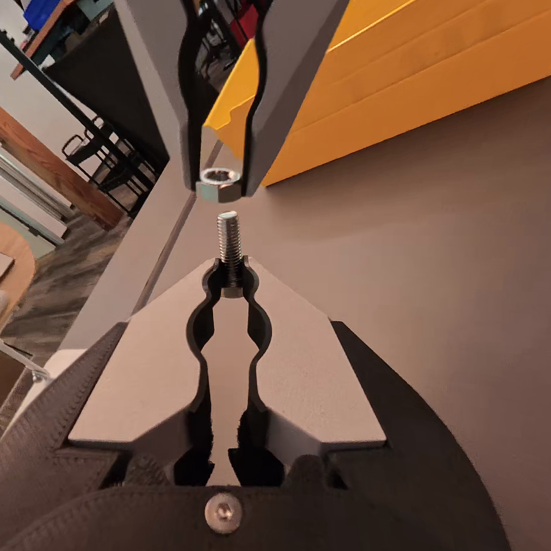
Prompt: The grey table at column 452, row 280 or the silver bolt at column 227, row 238: which one is nearer the camera?
Response: the silver bolt

Prompt: How far is it from the yellow bin at column 431, row 44 over to the grey table at column 452, row 280 (centimetres)?
Response: 18.1 cm

Prompt: 50 cm: is the yellow bin at column 431, row 44 farther than that from the camera? (Y/N)
Response: N

Prompt: Compute the depth difference, the surface at column 415, row 132 minus the surface at column 132, row 17. Give it in centimetres.
Response: 23.4 cm

Prompt: The surface at column 389, row 425 is it farther from camera than the silver hex nut at column 219, row 185? (Y/N)
Response: N

Prompt: Depth to the surface at column 56, row 297, please. Give it in centimetres.
Response: 267.9 cm

Prompt: Check whether the distance from the camera to the surface at column 261, row 313 is below 4 cm. (Y/N)
Response: N

Prompt: Estimate the distance between the camera and the surface at column 404, row 95. Give it in centimetres.
Response: 29.8 cm

